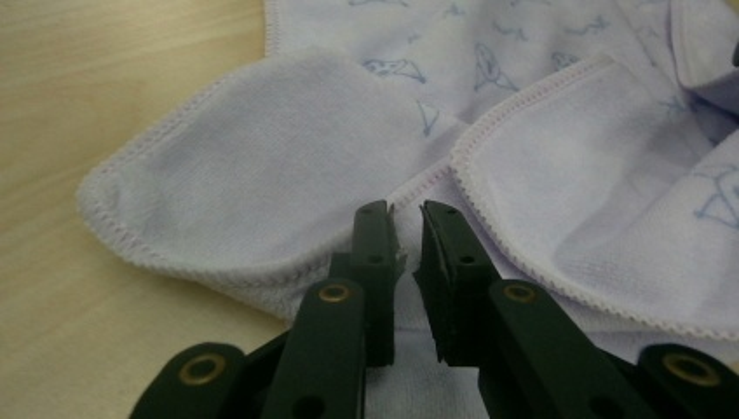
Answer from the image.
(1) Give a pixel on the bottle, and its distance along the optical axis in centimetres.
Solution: not visible
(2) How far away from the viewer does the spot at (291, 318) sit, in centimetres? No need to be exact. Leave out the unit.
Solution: 9
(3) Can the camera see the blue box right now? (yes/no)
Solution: no
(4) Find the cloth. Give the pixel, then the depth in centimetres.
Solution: (288, 164), 10 centimeters
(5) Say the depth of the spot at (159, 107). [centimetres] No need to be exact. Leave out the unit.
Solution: 13
